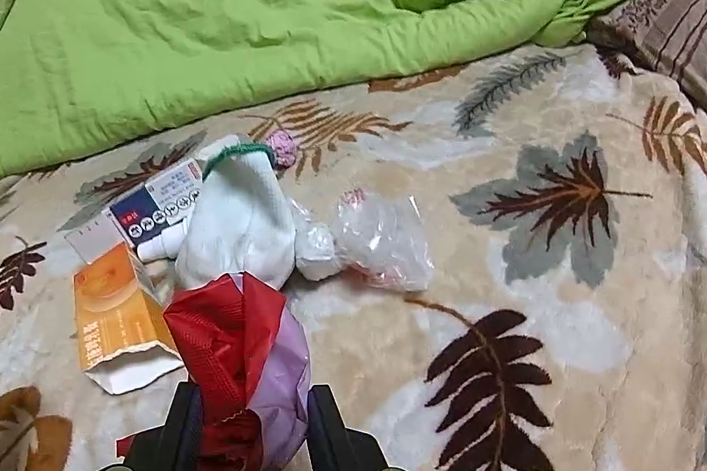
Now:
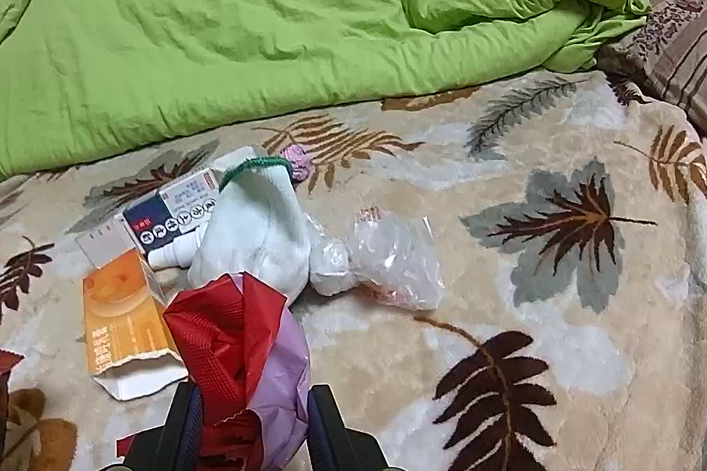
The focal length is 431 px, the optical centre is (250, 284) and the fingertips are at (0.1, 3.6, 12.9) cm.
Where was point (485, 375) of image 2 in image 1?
[478, 355]
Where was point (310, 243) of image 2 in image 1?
[294, 228]
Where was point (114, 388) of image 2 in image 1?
[106, 383]
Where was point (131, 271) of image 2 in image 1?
[120, 265]
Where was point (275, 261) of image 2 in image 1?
[260, 247]
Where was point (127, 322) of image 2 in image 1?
[116, 316]
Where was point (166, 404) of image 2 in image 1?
[162, 401]
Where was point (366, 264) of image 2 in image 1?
[351, 247]
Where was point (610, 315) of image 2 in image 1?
[606, 290]
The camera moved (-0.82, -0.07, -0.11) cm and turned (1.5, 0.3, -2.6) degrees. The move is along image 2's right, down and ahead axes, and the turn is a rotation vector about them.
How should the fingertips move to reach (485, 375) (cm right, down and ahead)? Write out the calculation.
Match in image 1: (478, 355)
Lens distortion: too large to triangulate
Estimated depth ≈ 17.7 cm
Right of the camera ≈ 11.0 cm
Down from the camera ≈ 4.2 cm
Offset = (right, down, depth) - fingertips = (11.0, 4.2, 17.7) - (0.1, 3.6, 12.9) = (10.9, 0.6, 4.8) cm
Between the fingers? no
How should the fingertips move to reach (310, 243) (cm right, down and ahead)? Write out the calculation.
Match in image 1: (294, 228)
Lens distortion: small
Without the rotation = (294, 228) rotated by (-1.5, -0.3, 2.6) degrees = (294, 241)
Parallax in x = 294 - 310 = -16 px
Pixels from centre = 294 - 250 = 44 px
Depth = (focal length × move right - pixels from centre × move ahead) / parallax = (431 × (-0.82) - 44 × (-0.11)) / (-16) = (-353.42 - (-4.84)) / (-16) = -348.58 / (-16) = 21.8 cm
Right of the camera = (x - centre x) × depth / focal length = (310 - 250) × 21.8 / 431 = 3.0 cm
Down from the camera = (y - centre y) × depth / focal length = (243 - 284) × 21.8 / 431 = -2.1 cm
Offset = (right, down, depth) - fingertips = (3.0, -2.1, 21.8) - (0.1, 3.6, 12.9) = (2.9, -5.7, 8.9) cm
Between the fingers? no
